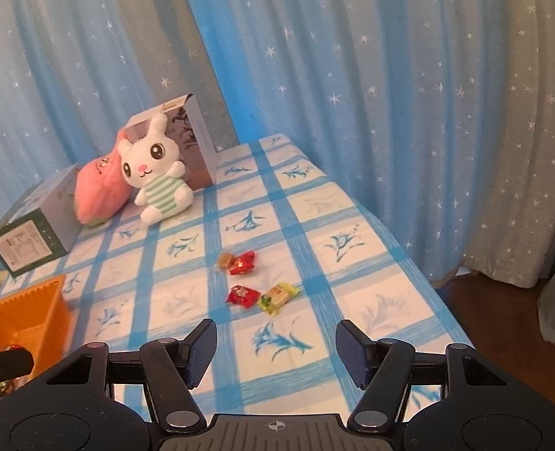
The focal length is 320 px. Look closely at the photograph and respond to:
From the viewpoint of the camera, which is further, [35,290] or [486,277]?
[486,277]

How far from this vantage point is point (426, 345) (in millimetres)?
272

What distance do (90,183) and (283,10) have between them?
575 mm

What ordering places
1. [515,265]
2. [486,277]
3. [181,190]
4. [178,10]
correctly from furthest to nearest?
[486,277] > [515,265] > [178,10] > [181,190]

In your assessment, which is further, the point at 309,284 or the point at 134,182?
the point at 134,182

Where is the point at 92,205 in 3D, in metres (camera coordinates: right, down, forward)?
(-0.388, -0.049, 0.596)

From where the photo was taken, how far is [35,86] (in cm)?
70.7

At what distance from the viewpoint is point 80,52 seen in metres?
0.67

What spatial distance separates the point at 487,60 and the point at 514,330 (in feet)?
3.16

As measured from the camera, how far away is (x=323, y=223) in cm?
46.4

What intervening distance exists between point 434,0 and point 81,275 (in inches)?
39.65

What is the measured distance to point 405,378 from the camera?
2.72 inches

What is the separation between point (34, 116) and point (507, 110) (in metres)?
1.45

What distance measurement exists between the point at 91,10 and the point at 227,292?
84.4cm

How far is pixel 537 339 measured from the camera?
2.884ft

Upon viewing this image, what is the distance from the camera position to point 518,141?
79.0 cm

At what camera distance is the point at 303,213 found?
494 millimetres

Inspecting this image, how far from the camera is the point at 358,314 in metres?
0.33

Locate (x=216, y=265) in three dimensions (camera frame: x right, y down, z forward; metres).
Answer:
(-0.086, 0.056, 0.447)

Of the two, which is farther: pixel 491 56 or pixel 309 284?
pixel 491 56

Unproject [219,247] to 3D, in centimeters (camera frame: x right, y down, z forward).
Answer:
(-8.7, 3.3, 47.7)

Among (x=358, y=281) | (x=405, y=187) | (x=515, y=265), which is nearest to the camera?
(x=358, y=281)

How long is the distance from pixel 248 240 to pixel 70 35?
0.78m
